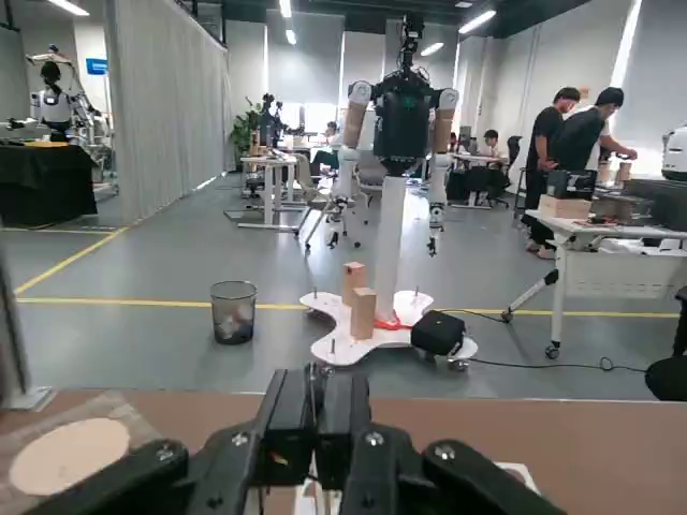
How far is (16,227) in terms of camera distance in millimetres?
3943

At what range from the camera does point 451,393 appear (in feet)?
6.347

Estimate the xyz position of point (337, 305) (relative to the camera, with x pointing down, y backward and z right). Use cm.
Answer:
(26.1, -249.7, -5.6)

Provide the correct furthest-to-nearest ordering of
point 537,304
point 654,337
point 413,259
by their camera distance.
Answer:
point 413,259 > point 537,304 > point 654,337

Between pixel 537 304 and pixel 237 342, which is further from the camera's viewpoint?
pixel 537 304

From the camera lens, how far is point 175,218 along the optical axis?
4.762 metres

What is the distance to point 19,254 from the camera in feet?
10.662

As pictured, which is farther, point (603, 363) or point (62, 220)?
point (62, 220)

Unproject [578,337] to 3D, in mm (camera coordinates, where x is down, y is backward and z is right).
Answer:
(468, -2551, 1429)

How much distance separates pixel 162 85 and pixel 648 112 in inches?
233.05

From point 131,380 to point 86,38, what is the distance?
22.037ft

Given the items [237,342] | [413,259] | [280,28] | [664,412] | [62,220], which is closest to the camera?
[664,412]

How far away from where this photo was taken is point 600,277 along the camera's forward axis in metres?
2.304

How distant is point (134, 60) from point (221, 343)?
11.562ft

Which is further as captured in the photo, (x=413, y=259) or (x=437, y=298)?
(x=413, y=259)

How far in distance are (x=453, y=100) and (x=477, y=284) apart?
5.727ft

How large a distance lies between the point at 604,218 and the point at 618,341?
0.826m

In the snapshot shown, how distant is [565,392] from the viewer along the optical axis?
6.516 ft

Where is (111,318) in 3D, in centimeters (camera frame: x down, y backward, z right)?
(32.6, -238.3, -136.2)

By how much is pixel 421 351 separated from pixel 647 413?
5.382 feet

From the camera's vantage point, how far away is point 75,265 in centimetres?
311.0

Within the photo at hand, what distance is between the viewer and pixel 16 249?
337.9cm

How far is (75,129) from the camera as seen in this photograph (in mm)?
5103
